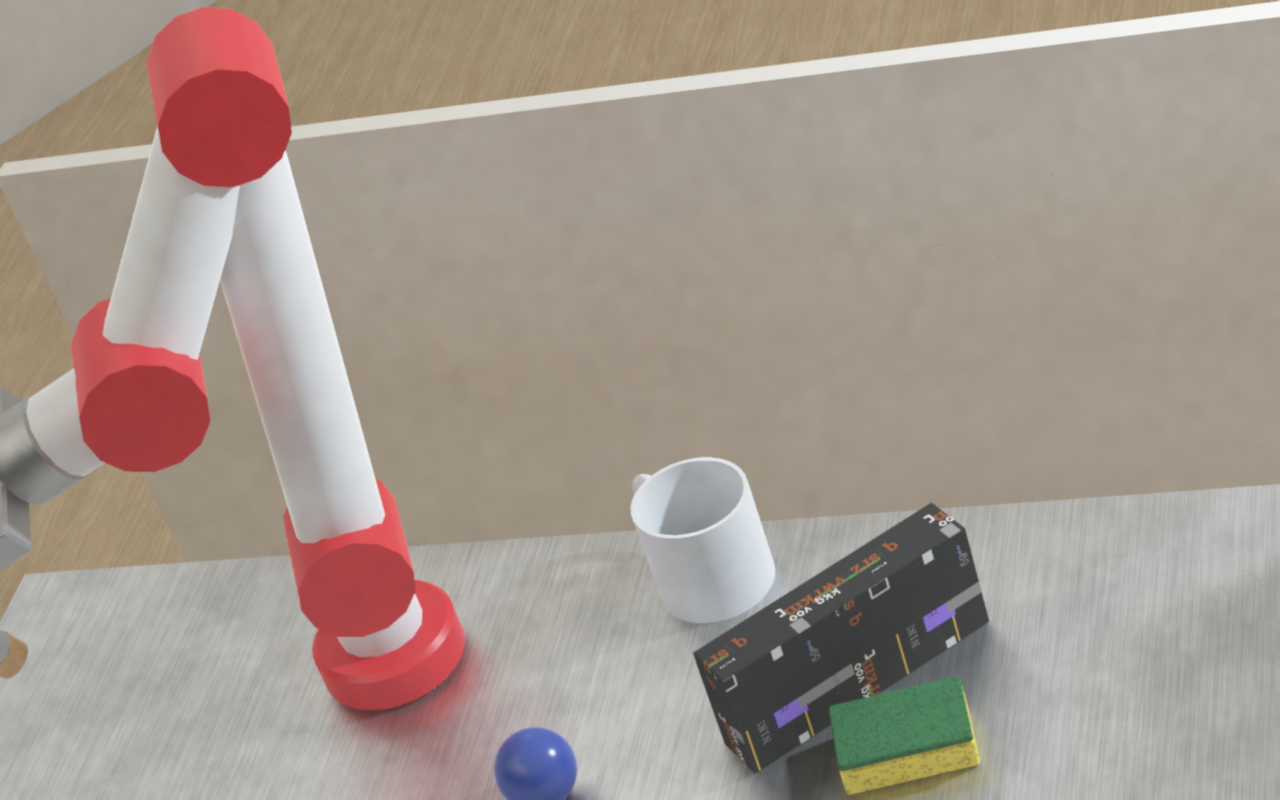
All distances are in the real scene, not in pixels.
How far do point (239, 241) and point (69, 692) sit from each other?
497 mm

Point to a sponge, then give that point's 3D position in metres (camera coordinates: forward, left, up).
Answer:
(903, 735), at (1.775, -0.172, -0.219)

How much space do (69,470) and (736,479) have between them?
47.6 centimetres

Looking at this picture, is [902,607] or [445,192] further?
[445,192]

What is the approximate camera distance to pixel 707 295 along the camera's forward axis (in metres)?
2.191

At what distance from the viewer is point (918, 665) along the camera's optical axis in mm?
1861

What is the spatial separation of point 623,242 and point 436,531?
0.387 metres

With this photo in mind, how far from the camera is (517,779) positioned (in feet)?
5.964

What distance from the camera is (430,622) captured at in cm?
198.4

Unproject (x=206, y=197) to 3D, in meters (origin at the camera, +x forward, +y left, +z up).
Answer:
(1.722, 0.274, 0.128)

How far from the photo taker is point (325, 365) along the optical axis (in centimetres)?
183.3

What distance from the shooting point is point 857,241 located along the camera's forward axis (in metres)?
2.127

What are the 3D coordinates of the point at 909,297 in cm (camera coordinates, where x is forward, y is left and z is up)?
(215.2, -21.3, 8.1)

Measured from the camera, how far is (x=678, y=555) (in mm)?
1919

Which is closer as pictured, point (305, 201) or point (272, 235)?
point (272, 235)

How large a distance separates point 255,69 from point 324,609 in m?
0.420

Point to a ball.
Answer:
(535, 766)

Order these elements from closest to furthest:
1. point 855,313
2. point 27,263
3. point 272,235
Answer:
point 272,235 < point 855,313 < point 27,263

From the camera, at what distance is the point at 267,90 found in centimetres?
169.0
